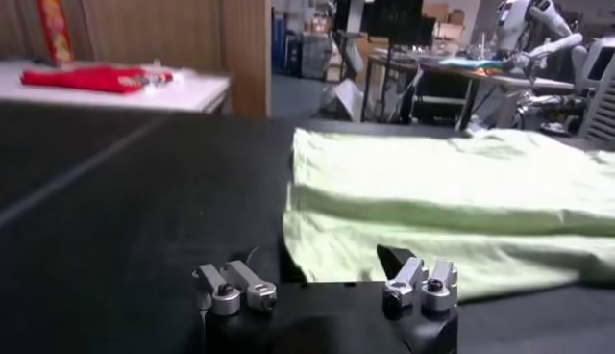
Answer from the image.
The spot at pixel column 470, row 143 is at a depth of 1.7 ft.
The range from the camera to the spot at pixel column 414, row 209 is 1.0 ft.
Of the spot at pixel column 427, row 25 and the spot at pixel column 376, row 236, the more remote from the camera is the spot at pixel column 427, row 25.
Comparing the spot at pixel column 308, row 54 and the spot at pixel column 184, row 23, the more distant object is the spot at pixel column 308, row 54.
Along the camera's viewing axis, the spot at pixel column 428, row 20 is 12.0 ft out.
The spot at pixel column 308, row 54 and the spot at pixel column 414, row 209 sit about 20.4 ft from each other.
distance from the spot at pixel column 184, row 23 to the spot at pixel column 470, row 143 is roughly 3.9 ft
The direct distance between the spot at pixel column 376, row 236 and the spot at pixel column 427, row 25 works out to 13.4 ft.
